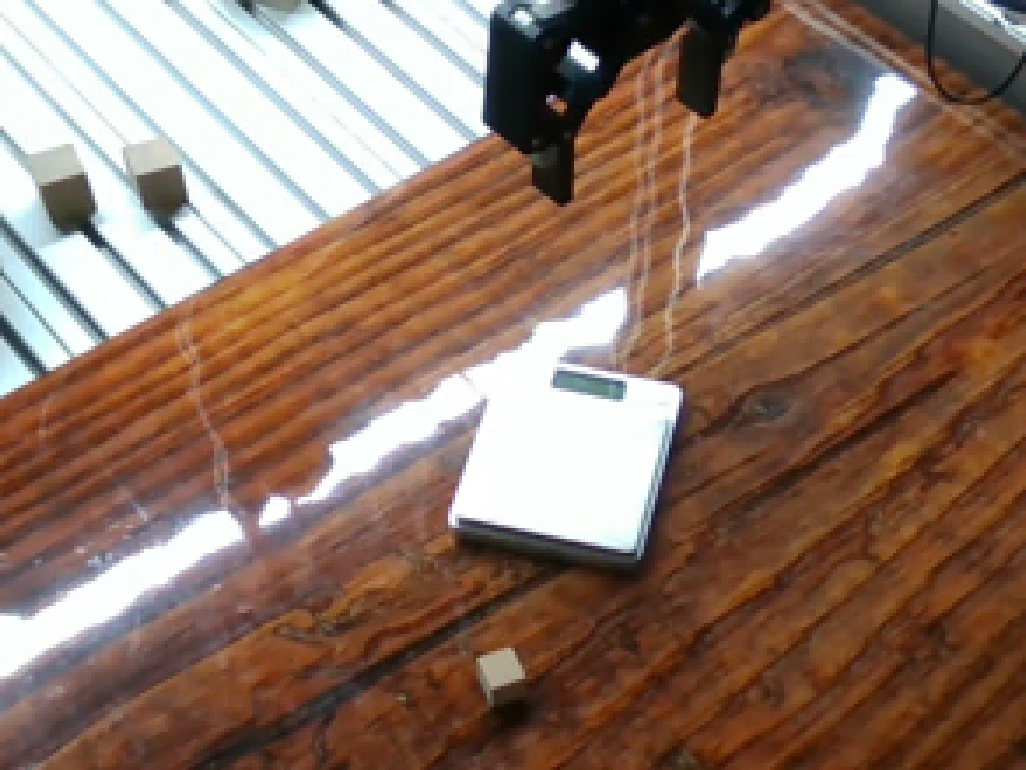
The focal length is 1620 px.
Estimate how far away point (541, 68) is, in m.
0.646
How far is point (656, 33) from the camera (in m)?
0.686
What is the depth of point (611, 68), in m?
0.670
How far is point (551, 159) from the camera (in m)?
0.699
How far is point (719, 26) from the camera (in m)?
0.704
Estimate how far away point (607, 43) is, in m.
0.664
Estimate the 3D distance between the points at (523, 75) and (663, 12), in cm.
7.5
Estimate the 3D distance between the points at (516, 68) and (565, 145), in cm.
5.3
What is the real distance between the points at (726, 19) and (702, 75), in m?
0.036
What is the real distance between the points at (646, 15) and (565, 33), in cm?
4.0
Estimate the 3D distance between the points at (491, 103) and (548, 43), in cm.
4.3
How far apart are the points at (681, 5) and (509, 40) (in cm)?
8.6
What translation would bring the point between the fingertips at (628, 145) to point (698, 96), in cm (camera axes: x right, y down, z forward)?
3.3, -2.5, 1.1
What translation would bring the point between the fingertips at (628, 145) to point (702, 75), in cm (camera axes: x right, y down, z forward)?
3.4, -3.2, 0.1
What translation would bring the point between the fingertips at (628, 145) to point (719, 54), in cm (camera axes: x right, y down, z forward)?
4.0, -3.8, -1.4
